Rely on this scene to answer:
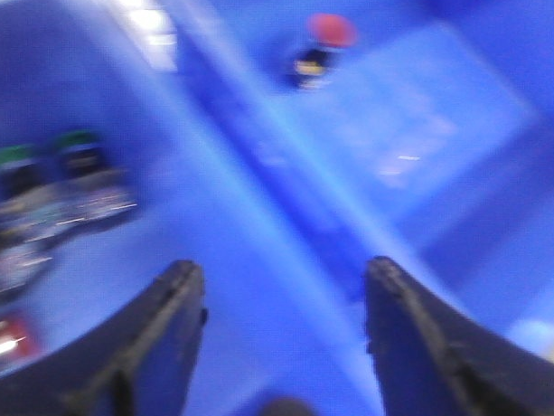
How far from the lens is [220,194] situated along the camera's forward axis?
0.801 feet

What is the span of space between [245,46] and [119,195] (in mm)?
252

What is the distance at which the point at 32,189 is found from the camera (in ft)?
1.078

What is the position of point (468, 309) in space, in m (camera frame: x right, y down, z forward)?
(0.162, 0.086, 0.383)

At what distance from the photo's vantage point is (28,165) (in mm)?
343

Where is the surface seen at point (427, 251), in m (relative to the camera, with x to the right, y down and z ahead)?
(0.158, 0.046, 0.469)

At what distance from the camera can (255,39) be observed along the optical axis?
525 millimetres

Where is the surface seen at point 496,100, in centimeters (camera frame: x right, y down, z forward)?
(29.7, -14.5, 60.1)

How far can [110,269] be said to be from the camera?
376 millimetres

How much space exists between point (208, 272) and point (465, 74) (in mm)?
467

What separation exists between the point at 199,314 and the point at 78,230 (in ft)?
0.996

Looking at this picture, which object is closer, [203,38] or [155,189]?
[203,38]

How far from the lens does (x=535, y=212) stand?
1.726 ft

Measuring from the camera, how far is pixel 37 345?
33.2cm

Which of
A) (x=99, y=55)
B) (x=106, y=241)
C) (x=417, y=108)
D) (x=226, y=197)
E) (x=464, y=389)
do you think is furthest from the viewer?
(x=417, y=108)

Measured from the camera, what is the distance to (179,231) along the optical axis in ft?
1.178

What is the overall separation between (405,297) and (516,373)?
3.1cm

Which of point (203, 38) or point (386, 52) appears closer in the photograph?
point (203, 38)

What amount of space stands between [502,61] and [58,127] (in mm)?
563

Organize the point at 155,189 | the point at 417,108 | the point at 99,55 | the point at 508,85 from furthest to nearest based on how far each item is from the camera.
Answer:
the point at 508,85 > the point at 417,108 > the point at 155,189 > the point at 99,55

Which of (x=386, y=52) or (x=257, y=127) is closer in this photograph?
(x=257, y=127)

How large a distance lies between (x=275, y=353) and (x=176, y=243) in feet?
0.415

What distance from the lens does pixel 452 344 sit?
7.7 centimetres
